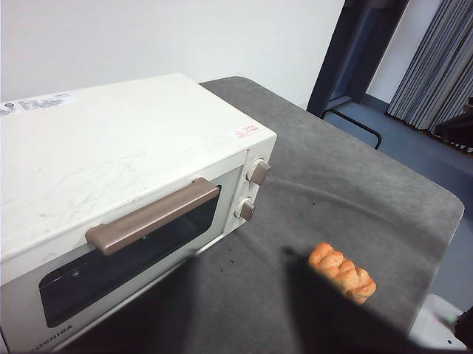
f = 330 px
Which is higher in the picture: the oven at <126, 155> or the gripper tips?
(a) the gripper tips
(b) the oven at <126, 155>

(b) the oven at <126, 155>

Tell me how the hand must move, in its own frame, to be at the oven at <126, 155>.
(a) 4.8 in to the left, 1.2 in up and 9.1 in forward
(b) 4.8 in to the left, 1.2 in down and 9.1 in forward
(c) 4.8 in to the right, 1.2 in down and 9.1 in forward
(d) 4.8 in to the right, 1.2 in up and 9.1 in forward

(b) 4.8 in to the left, 1.2 in down and 9.1 in forward

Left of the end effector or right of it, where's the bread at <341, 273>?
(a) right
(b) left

(a) right

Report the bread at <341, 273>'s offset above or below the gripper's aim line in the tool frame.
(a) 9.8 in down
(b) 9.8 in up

(a) 9.8 in down

